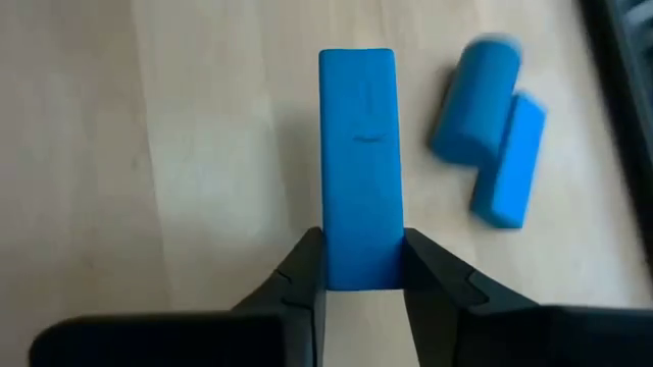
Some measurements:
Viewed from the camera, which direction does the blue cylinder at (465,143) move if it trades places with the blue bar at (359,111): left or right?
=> left
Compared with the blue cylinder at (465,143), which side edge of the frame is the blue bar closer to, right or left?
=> left
